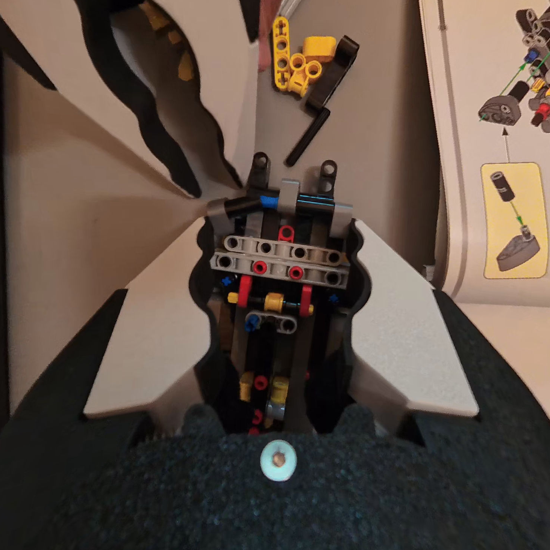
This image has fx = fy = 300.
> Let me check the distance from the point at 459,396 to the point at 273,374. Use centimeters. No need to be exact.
Approx. 10cm
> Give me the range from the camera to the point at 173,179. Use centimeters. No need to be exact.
Approx. 13cm
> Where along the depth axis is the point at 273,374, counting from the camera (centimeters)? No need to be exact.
Approx. 15cm
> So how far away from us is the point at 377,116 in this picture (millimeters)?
Approx. 139mm
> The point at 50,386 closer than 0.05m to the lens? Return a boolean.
False
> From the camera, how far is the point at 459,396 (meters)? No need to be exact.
Approx. 0.06m
